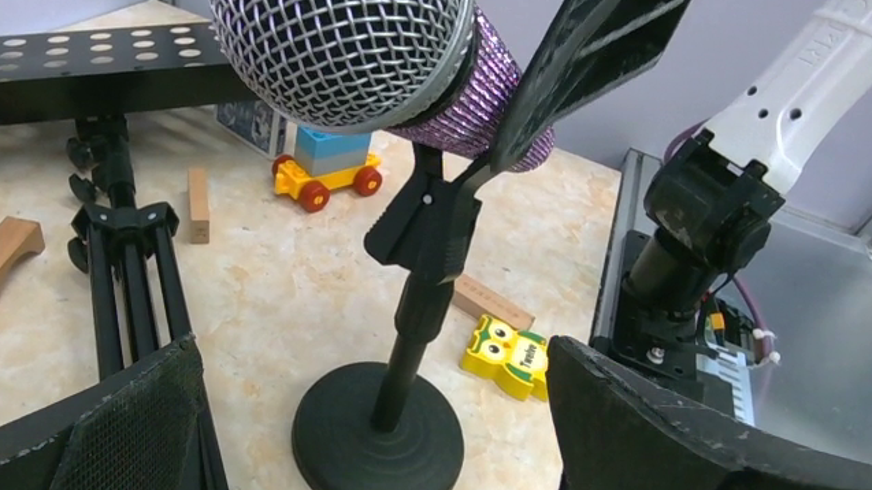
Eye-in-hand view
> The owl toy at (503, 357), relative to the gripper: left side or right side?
Right.
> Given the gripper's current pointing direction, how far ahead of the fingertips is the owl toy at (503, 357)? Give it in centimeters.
15.2cm.
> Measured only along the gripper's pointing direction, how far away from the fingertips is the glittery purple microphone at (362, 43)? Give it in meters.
0.079m.
